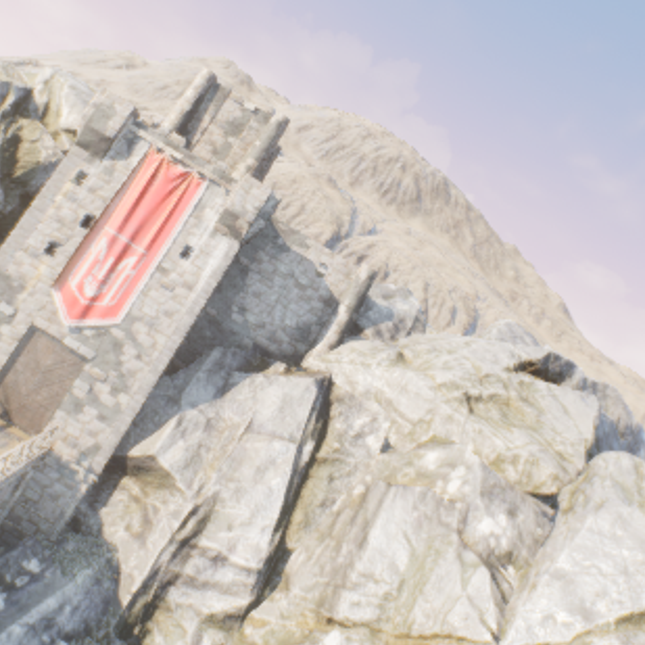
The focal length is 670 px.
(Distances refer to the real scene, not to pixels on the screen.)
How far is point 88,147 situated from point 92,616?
1933cm

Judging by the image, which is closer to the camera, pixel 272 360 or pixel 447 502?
pixel 447 502

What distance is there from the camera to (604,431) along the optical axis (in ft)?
113

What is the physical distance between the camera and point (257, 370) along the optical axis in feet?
110

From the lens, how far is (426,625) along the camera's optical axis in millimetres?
22873

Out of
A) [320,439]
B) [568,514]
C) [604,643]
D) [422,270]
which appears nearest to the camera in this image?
[604,643]

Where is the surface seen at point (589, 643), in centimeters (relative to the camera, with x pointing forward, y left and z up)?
(2083, -764, -897)

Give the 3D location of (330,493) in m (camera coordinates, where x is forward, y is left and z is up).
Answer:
(29.75, -0.34, -7.00)

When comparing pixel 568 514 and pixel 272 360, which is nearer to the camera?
pixel 568 514

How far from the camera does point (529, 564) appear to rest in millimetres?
23904

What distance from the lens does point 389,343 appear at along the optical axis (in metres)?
34.7

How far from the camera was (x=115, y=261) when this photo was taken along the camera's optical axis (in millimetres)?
29998

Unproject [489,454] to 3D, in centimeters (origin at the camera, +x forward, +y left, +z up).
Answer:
(2898, -693, -523)

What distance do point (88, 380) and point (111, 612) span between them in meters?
9.12

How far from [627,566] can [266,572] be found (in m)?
13.0

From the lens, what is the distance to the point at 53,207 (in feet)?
97.8

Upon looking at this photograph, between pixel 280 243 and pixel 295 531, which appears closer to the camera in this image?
pixel 295 531

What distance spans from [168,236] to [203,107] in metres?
9.75

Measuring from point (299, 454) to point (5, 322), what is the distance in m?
14.1

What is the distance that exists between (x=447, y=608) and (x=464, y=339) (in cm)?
1556

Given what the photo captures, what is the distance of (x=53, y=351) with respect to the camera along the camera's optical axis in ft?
98.5

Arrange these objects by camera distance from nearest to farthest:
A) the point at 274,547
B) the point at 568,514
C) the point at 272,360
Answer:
the point at 568,514
the point at 274,547
the point at 272,360

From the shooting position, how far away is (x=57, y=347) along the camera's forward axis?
30.0 meters
